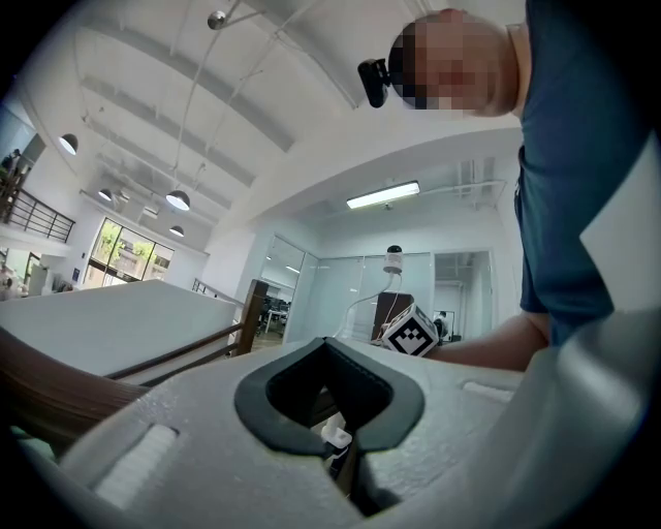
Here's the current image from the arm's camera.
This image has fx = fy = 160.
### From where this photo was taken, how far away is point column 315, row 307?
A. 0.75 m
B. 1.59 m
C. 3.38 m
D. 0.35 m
C. 3.38 m

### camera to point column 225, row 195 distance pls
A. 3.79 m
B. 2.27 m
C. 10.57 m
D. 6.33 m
A. 3.79 m

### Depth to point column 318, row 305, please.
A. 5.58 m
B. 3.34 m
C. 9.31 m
B. 3.34 m

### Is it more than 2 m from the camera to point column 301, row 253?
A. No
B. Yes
B. Yes

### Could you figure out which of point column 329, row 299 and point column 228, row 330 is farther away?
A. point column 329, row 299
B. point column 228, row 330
A. point column 329, row 299

